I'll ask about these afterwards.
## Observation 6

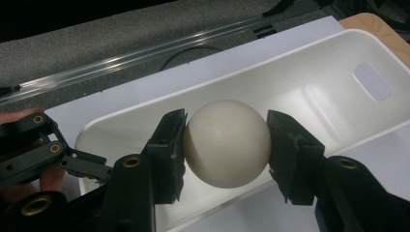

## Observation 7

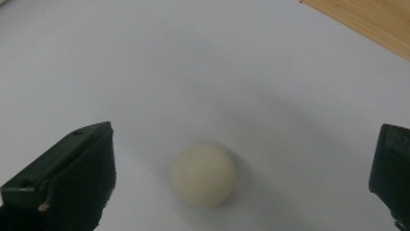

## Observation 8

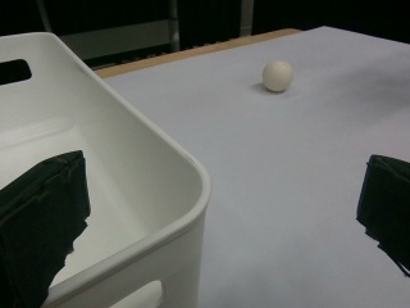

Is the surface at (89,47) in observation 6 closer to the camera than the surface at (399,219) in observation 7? nope
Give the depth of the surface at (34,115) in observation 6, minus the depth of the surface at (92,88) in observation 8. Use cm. -4.6
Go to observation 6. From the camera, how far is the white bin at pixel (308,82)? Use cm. 27.3
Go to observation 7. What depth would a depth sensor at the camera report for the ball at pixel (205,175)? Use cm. 17.6
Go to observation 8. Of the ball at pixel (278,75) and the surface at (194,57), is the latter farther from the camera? yep
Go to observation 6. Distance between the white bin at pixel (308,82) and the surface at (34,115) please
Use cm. 28.6
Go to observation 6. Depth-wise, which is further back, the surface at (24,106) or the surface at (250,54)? surface at (24,106)
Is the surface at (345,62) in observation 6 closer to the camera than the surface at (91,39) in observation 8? yep
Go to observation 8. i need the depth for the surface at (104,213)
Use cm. 20.9
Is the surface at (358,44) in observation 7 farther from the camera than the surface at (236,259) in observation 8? yep
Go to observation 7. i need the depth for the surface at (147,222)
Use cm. 20.1
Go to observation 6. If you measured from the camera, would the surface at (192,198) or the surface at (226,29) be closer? surface at (192,198)
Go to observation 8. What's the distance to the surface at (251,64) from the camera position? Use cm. 45.3
